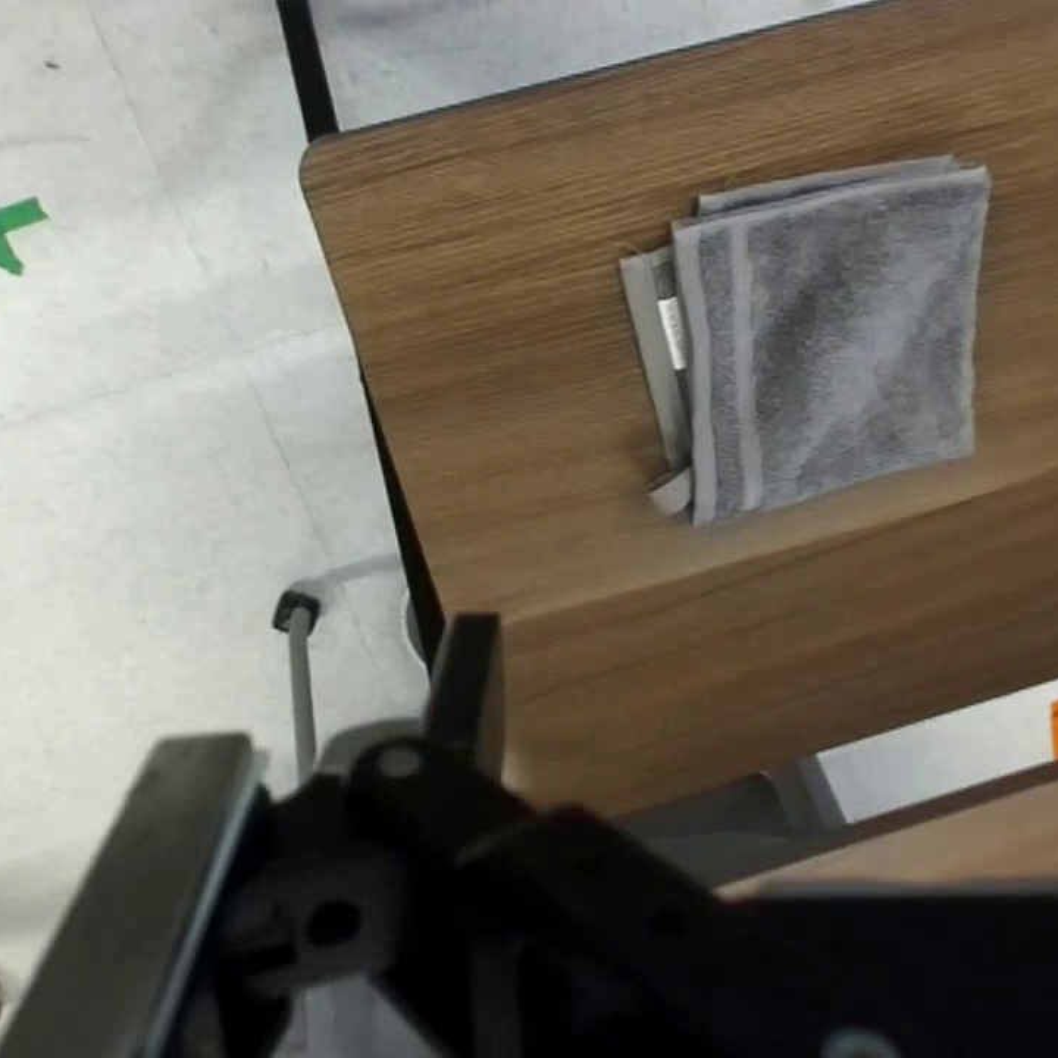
<question>What's the towel near (830, 274)'s width? In cm, please.</question>
<answer>16 cm</answer>
<question>need distance the towel near (830, 274) to the white label near (667, 306)
In cm, please.</question>
<answer>9 cm</answer>
